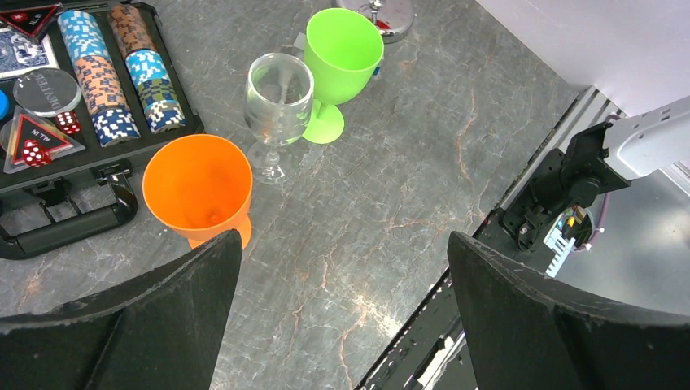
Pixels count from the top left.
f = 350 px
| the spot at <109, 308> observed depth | 7.3 centimetres |
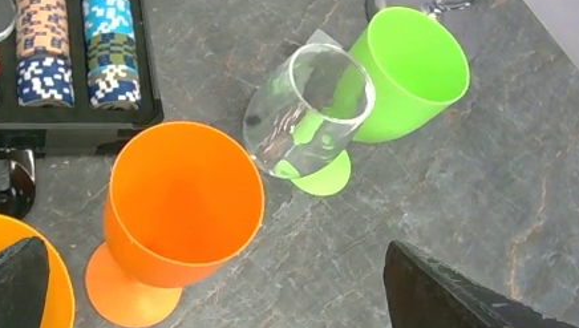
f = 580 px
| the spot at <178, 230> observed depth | 37.6 centimetres |
